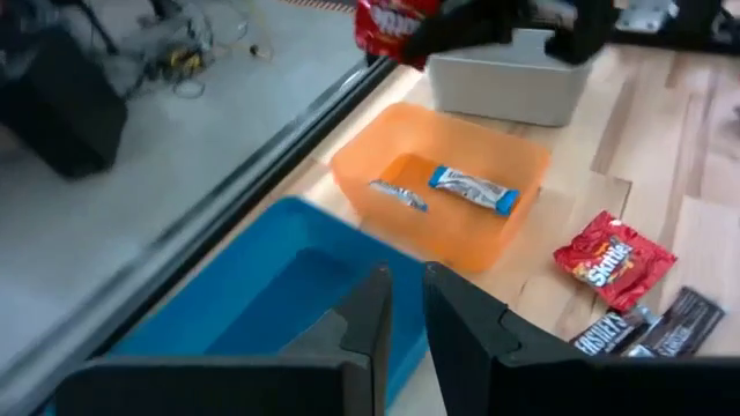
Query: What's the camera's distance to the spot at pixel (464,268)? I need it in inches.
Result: Approximately 13.8 inches.
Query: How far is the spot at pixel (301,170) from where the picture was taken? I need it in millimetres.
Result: It's 478 millimetres away.
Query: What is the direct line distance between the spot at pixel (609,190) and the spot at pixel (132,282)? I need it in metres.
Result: Roughly 1.674 metres in a straight line.
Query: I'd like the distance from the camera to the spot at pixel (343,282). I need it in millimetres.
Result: The camera is 360 millimetres from the spot at pixel (343,282).
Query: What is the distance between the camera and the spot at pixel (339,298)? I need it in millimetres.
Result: That's 351 millimetres.
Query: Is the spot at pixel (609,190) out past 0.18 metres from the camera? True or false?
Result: true
